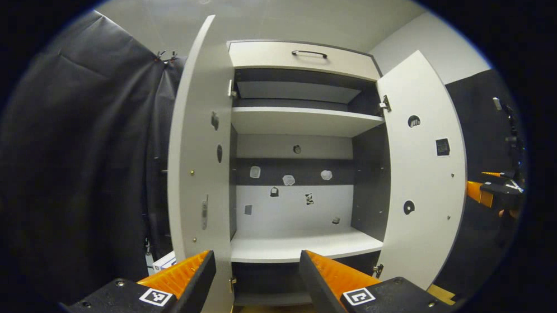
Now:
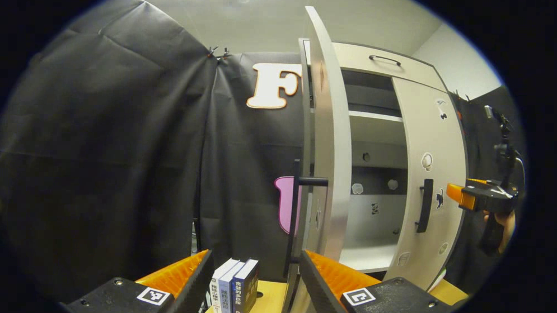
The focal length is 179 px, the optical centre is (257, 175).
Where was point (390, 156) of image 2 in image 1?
[322, 147]
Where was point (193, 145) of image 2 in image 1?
[137, 146]
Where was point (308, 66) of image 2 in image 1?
[227, 68]
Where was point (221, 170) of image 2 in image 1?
[164, 168]
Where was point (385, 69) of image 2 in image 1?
[307, 63]
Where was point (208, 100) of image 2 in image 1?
[152, 104]
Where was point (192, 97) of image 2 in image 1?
[136, 102]
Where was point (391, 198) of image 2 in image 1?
[328, 188]
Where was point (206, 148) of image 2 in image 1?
[150, 149]
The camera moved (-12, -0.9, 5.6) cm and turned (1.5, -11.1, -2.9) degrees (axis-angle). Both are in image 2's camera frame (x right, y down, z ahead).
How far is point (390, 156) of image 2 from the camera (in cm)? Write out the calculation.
Same point in image 1: (322, 147)
Lens distortion: too large to triangulate
Depth by eye ≈ 56.6 cm
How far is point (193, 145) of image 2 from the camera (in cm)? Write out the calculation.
Same point in image 1: (137, 146)
Lens distortion: too large to triangulate
Depth by eye ≈ 64.7 cm
